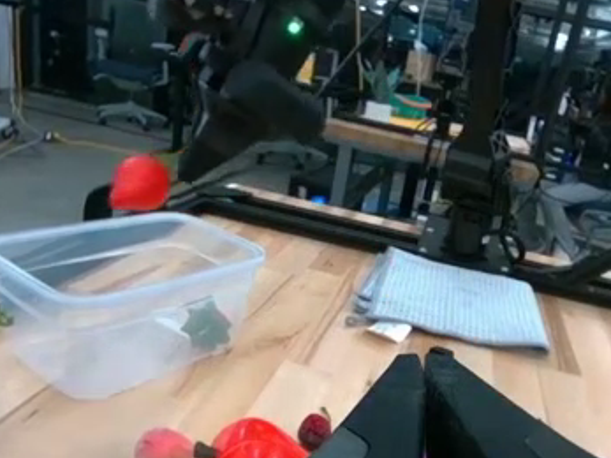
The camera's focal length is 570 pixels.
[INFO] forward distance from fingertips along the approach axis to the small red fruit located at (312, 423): 0.232 m
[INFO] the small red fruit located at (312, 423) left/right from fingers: Left by 0.048 m
